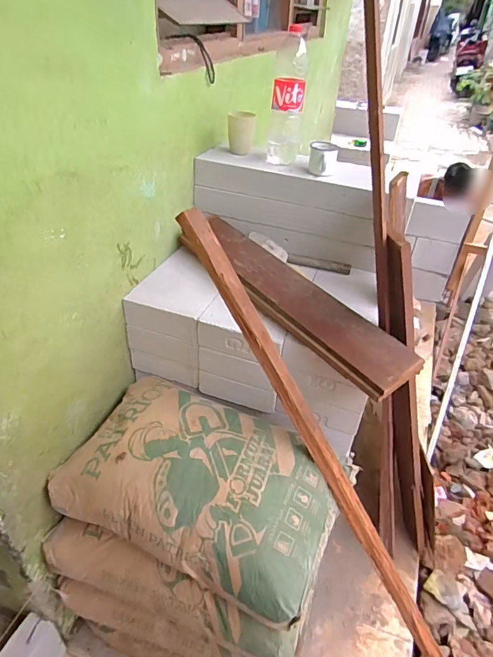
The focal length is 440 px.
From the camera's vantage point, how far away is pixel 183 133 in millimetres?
1160

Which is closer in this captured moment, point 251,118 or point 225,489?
point 225,489

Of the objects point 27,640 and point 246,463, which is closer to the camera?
point 246,463

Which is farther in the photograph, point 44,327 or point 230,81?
point 230,81

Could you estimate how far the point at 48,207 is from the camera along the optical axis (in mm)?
763

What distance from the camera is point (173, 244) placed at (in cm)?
124.5

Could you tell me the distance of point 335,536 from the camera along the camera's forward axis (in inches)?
63.03

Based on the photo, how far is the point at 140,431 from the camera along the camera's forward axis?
0.932m

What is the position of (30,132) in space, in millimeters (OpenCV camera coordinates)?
(-340, -309, 689)

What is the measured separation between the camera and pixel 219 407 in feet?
3.340

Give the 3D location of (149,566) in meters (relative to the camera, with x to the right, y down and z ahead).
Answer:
(-0.205, 0.503, 0.921)

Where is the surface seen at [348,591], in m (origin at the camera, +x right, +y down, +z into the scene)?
(0.349, 0.902, 1.499)

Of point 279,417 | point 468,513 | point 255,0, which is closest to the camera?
point 279,417

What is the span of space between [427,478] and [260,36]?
5.460 ft

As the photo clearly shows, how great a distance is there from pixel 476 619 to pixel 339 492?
102.1cm

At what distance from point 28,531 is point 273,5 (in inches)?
77.94

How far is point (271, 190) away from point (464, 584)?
1524 millimetres

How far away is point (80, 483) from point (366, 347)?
64.6cm

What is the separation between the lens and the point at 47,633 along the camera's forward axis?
1.146 metres

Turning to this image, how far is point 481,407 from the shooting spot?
7.452 feet

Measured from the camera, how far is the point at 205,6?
1.381m

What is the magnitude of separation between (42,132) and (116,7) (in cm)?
30.7

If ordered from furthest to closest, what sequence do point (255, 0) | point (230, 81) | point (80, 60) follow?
point (255, 0) > point (230, 81) > point (80, 60)
